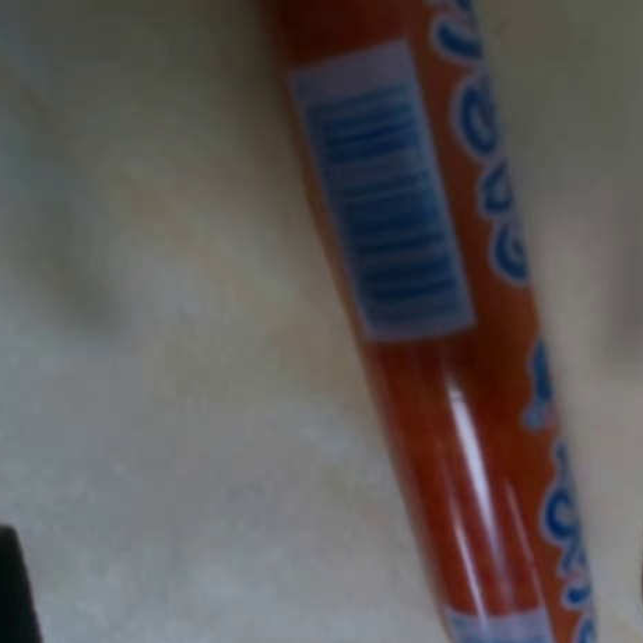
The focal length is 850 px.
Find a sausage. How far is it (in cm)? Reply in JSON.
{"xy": [439, 364], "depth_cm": 12.1}
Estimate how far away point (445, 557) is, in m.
0.137
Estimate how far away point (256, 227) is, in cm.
14.1
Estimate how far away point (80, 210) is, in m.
0.141
